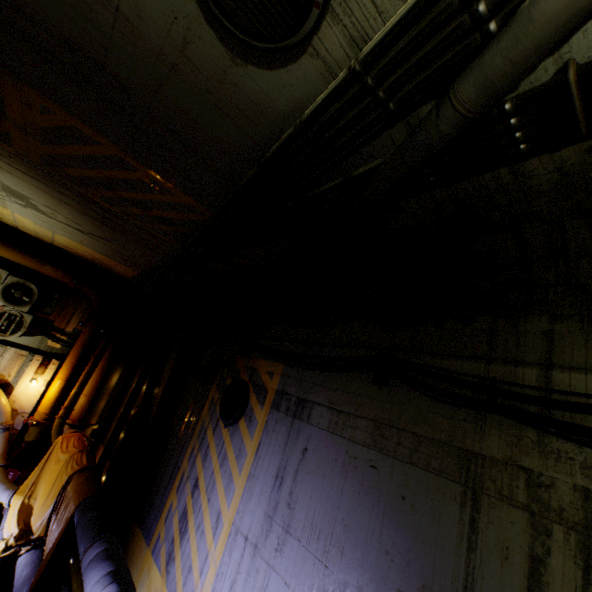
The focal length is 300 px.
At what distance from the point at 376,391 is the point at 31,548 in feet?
26.5

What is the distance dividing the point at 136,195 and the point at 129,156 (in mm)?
961

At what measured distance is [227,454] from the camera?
16.1 ft

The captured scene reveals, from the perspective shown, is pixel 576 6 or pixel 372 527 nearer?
pixel 576 6

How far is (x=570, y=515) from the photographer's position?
79.7 inches

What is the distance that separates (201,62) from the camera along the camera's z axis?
7.25 feet

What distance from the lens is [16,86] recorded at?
3.08 meters

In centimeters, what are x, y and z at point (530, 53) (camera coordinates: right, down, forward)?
(109, -113, 137)

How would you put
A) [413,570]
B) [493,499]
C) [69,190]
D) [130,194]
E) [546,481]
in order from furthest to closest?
[69,190], [130,194], [413,570], [493,499], [546,481]

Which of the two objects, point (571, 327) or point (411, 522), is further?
point (411, 522)

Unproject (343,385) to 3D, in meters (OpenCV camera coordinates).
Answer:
(0.62, 1.16, 3.86)

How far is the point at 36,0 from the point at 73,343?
32.1 ft

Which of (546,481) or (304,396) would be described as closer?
(546,481)

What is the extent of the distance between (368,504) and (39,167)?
6.47 metres

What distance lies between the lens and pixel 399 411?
3.19 m

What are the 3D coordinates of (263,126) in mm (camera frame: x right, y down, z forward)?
(-285, -1472, 2566)

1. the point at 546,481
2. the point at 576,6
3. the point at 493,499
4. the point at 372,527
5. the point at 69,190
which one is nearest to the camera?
the point at 576,6

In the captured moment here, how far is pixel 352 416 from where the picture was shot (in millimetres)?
3557

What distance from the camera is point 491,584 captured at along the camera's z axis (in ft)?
7.04

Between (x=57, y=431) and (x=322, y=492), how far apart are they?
848 cm

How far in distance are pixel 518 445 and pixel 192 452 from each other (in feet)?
17.4

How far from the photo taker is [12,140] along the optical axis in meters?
4.10

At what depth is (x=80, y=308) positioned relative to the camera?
31.9 feet
